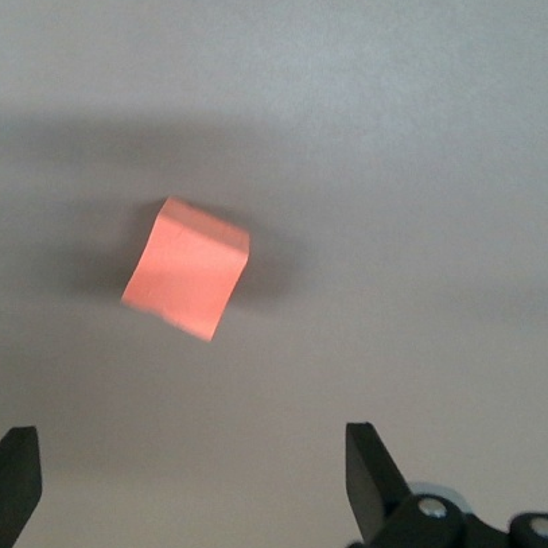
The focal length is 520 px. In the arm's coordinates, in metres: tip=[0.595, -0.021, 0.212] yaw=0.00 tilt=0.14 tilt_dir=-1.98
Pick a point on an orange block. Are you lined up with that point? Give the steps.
Orange block: pixel (195, 253)
Where the gripper would land: (222, 279)
Gap right in the picture ≈ -0.016 m
Gap up in the picture ≈ 0.016 m
Picture right, in the arm's axes = (cos(yaw), sin(yaw)) = (cos(0.00), sin(0.00)) = (1.000, 0.000)
Picture up, in the arm's axes = (-sin(yaw), cos(yaw)) = (0.000, 1.000)
Move = gap right * picture right + gap up * picture up = -0.016 * (1.000, 0.000) + 0.016 * (0.000, 1.000) = (-0.016, 0.016) m
Target = tip + move = (0.595, -0.021) + (-0.016, 0.016) = (0.579, -0.005) m
Distance to move = sqrt((-0.016)^2 + 0.016^2) = 0.023 m
Lined up (within 0.02 m)? 0.023 >= 0.02, so no
